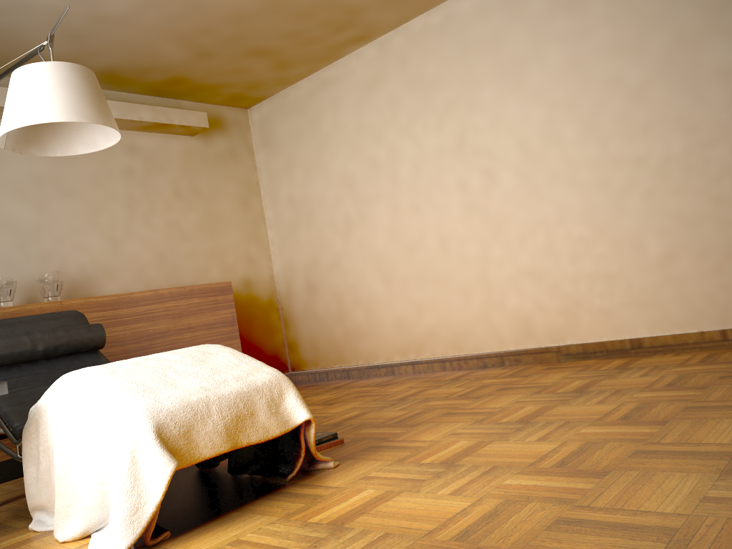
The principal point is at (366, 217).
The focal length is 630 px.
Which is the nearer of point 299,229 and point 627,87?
point 627,87

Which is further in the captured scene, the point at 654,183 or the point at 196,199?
the point at 196,199

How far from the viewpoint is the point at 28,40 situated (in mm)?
3818

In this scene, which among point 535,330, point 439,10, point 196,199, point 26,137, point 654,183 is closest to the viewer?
point 26,137

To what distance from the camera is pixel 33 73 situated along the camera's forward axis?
2394mm

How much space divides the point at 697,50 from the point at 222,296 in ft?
11.1

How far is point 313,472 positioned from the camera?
225 centimetres

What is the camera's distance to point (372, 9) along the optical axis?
167 inches

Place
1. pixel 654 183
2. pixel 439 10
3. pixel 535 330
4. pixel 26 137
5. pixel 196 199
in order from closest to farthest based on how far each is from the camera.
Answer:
pixel 26 137
pixel 654 183
pixel 535 330
pixel 439 10
pixel 196 199

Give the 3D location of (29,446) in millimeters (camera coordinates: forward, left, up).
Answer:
(2240, 1193, -811)

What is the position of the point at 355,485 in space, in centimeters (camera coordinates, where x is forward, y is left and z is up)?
(200, 3, -85)

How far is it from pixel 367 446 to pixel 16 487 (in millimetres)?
1775

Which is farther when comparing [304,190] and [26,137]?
[304,190]

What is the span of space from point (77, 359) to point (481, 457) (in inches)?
79.6

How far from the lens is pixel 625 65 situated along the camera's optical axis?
354cm

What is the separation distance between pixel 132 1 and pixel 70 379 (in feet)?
7.74

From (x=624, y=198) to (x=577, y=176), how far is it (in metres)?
0.30

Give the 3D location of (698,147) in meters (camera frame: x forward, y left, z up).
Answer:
(3.30, -1.74, 0.37)

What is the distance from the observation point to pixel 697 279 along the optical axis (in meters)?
3.32

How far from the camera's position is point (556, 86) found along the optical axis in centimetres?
381

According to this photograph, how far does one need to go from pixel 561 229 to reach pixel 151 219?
2.98 m

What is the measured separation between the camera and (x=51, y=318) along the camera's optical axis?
10.3 ft

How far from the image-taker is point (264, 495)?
208 centimetres
